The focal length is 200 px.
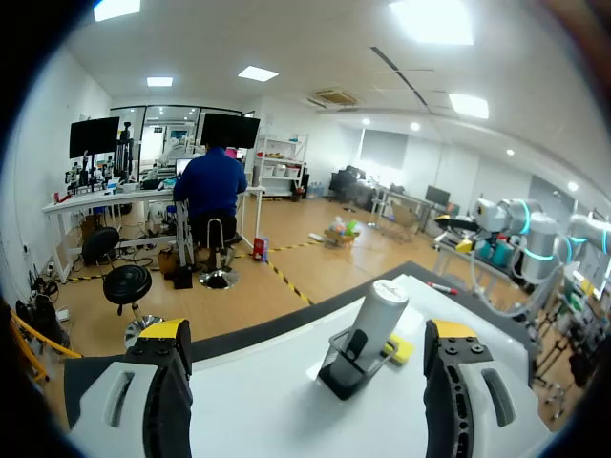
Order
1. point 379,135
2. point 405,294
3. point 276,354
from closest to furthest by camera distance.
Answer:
point 405,294
point 276,354
point 379,135

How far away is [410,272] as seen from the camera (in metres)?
0.705

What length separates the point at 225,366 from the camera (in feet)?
0.839

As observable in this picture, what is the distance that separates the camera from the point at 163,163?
2004mm

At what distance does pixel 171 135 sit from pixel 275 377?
5.799 meters

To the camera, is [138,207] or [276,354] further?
[138,207]

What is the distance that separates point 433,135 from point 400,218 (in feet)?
8.420

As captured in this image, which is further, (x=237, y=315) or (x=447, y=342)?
(x=237, y=315)

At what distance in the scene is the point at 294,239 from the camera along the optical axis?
278.9 cm

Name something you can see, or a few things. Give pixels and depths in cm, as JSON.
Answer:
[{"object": "probe", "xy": [377, 313], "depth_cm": 19.3}]

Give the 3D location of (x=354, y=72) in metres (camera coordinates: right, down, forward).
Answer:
(0.665, -2.469, 2.260)

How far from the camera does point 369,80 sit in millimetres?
2399

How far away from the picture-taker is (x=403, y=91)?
94.20 inches

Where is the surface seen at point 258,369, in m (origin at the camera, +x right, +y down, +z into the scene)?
(-0.085, 0.217, 0.269)

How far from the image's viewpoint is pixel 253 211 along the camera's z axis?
146.31 inches

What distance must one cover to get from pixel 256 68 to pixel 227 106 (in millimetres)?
2626

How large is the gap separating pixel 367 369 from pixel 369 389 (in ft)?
0.289

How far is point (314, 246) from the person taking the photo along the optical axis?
8.767ft
